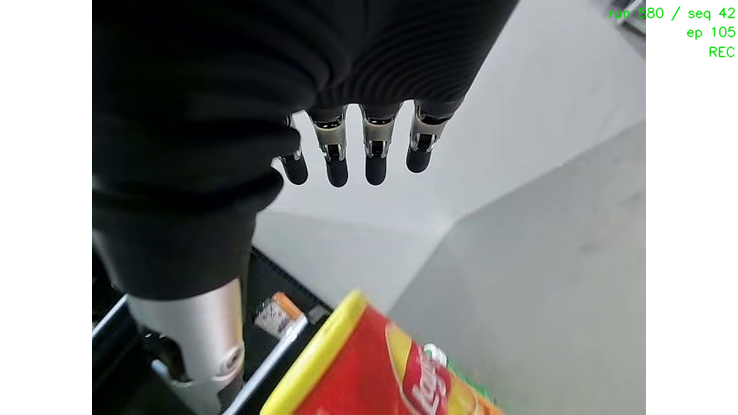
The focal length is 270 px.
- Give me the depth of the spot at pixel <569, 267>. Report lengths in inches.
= 14.3
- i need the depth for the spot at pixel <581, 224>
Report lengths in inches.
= 16.1
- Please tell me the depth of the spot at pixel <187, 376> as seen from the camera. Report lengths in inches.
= 2.4
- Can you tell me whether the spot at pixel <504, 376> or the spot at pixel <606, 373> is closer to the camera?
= spot at pixel <606, 373>
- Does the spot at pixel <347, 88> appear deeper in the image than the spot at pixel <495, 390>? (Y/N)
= N
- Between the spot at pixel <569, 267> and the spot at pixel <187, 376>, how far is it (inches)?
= 17.4
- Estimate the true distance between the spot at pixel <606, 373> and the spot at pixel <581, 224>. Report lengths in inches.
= 10.0
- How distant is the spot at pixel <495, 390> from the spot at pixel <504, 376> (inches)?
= 0.8
